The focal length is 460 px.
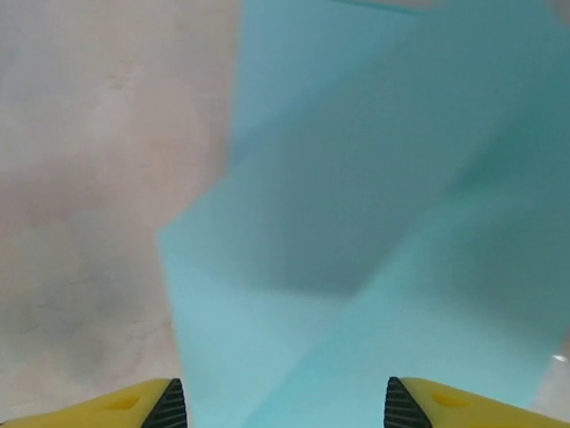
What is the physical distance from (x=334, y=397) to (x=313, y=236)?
53 millimetres

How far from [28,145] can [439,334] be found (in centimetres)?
18.5

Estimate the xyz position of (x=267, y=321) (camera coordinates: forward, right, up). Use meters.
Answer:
(0.147, -0.006, -0.035)

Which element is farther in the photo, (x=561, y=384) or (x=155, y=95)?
(x=155, y=95)

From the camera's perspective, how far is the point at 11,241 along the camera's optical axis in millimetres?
242

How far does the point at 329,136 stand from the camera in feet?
0.374

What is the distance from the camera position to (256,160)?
0.129m

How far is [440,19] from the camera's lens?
92 mm

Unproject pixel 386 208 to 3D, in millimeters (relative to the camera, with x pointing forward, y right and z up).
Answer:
(111, 25, 1)

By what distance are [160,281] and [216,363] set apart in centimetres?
3.8

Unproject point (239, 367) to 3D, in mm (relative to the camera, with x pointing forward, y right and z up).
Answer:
(162, -17, -55)

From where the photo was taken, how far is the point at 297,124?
0.118 metres

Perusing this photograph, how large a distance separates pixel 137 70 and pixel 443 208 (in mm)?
103

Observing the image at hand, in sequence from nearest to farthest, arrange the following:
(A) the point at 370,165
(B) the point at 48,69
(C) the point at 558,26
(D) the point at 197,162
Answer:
(C) the point at 558,26 → (A) the point at 370,165 → (D) the point at 197,162 → (B) the point at 48,69

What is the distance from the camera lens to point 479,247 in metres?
0.101

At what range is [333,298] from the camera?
0.422 ft

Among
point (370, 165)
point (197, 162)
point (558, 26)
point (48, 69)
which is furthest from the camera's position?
point (48, 69)

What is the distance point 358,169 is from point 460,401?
0.057 m

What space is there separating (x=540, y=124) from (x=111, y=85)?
13.0cm

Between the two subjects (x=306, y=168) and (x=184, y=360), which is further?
(x=184, y=360)

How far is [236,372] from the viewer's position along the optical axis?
164 millimetres

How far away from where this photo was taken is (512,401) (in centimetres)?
10.7

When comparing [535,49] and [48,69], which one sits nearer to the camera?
[535,49]
